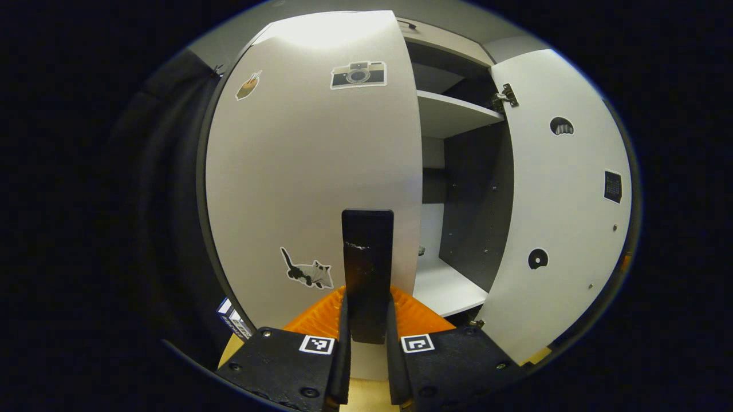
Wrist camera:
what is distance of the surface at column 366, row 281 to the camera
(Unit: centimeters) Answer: 10.4cm
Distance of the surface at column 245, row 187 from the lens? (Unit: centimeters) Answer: 17.3cm
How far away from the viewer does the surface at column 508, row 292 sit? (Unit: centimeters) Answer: 24.7cm
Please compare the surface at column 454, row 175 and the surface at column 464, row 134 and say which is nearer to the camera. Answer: The surface at column 464, row 134
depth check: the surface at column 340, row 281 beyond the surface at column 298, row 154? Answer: Yes
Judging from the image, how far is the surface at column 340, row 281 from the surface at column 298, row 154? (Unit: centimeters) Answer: 17.1cm
